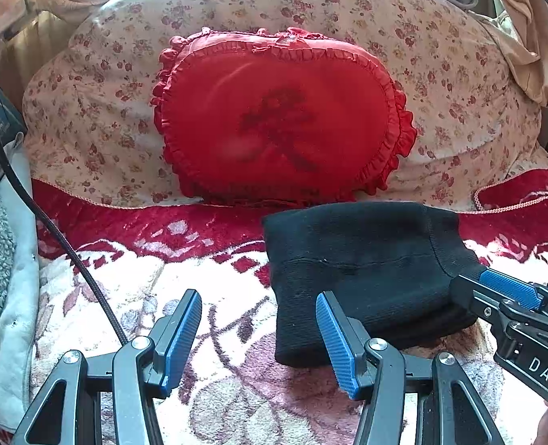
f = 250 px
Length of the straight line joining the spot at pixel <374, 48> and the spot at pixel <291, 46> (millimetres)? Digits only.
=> 251
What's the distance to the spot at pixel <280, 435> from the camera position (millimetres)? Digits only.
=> 131
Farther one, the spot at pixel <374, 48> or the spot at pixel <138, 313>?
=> spot at pixel <374, 48>
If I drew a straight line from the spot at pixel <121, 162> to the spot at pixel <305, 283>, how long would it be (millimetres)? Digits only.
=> 456
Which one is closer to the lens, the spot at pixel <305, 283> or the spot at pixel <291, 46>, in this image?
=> spot at pixel <305, 283>
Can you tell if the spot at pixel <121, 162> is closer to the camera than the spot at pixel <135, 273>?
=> No.
